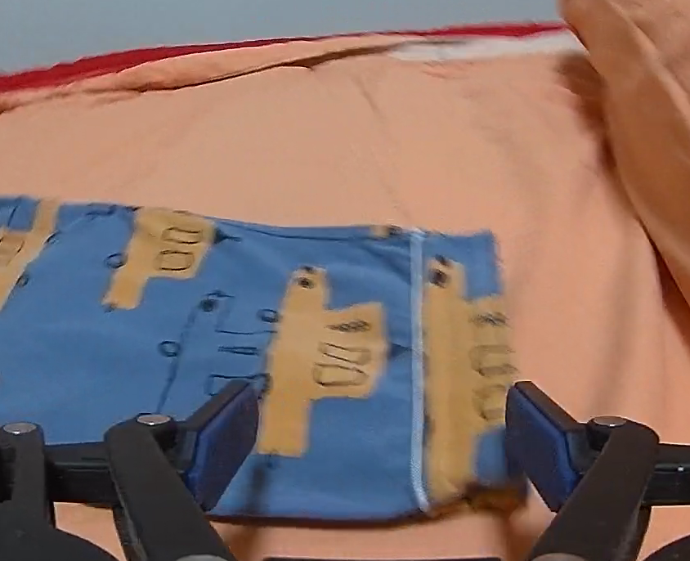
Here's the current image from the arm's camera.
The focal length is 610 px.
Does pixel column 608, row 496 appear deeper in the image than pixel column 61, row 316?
No

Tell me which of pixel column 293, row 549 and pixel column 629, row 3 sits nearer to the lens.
Closer: pixel column 293, row 549

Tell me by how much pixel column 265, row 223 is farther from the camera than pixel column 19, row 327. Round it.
About 7 centimetres.

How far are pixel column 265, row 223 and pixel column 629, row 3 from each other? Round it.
~22 centimetres

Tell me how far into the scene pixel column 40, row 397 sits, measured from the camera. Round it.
Close to 21 centimetres.

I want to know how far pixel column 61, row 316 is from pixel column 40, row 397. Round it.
Straight line: 5 centimetres.

